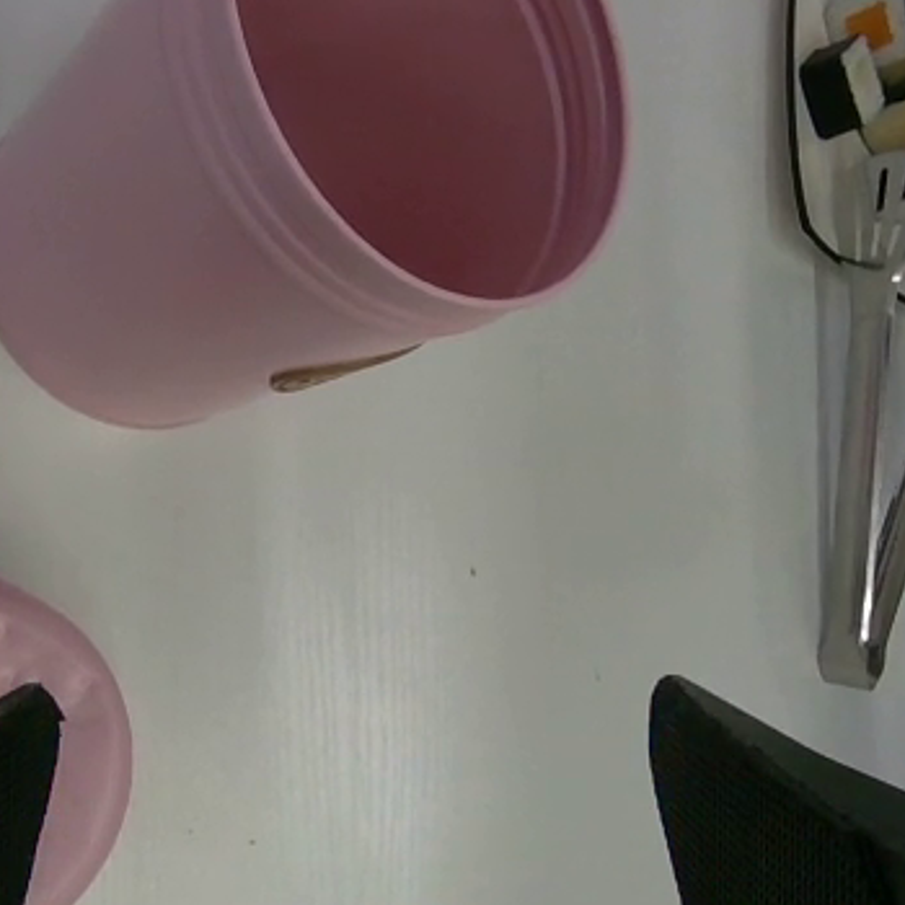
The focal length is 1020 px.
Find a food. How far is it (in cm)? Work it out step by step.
Pixel: (841, 78)
Edges: (829, 48), (855, 127)
Size in pixels = sqrt((855 - 829)**2 + (127 - 48)**2) = 83 px
Real size ~ 4.2 cm
Depth = focal length * real size / size in pixels = 1020 * 4.2 / 83 = 51.6 cm
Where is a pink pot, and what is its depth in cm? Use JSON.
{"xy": [433, 184], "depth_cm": 27.5}
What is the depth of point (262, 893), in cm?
34.3
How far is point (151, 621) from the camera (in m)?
0.32
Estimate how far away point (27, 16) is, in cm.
30.5
